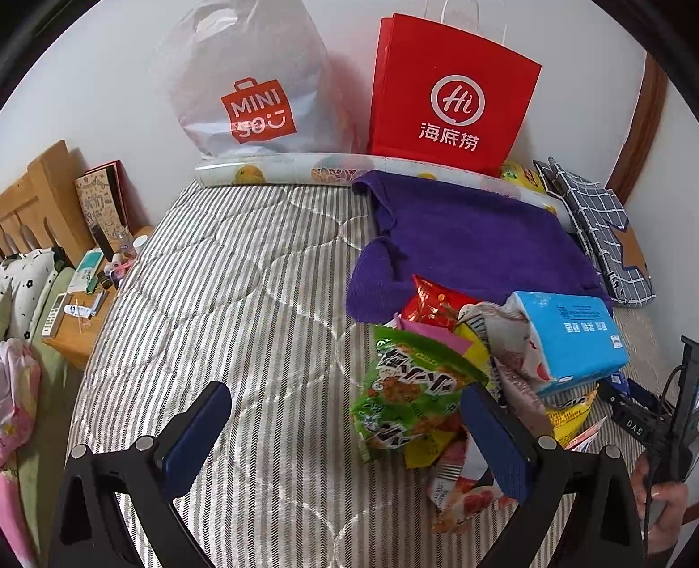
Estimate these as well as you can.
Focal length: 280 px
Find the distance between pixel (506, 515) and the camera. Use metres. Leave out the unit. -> 0.126
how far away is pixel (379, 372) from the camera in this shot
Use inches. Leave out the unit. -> 5.2
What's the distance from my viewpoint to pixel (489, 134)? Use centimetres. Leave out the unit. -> 34.7
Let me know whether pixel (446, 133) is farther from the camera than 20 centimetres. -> yes
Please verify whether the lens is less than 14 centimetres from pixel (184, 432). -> yes
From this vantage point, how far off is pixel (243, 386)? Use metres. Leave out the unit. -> 0.185
